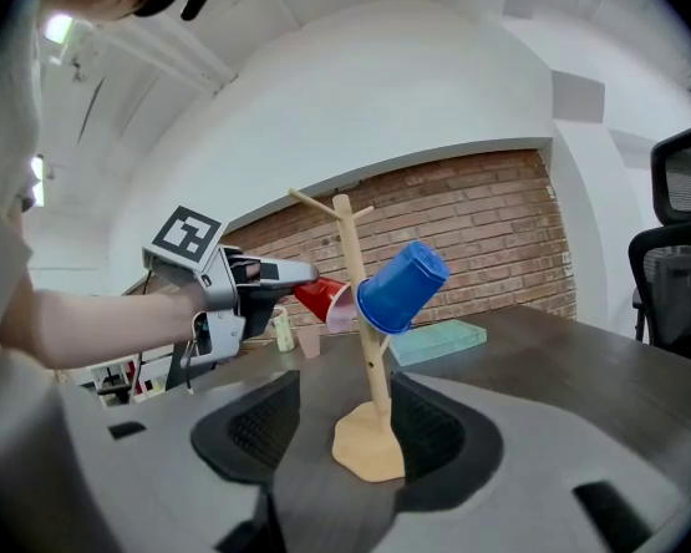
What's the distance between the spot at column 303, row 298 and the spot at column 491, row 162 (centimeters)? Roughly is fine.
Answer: 98
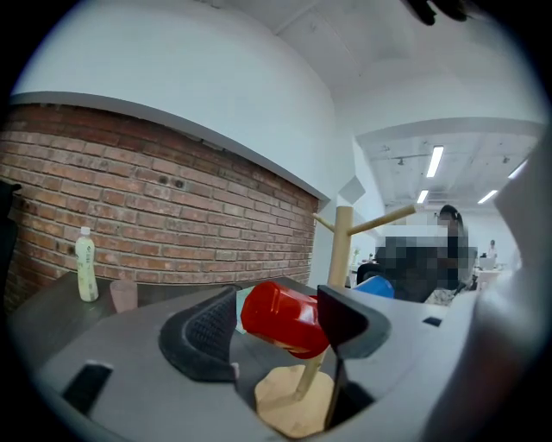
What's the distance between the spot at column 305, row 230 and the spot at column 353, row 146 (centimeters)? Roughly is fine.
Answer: 89
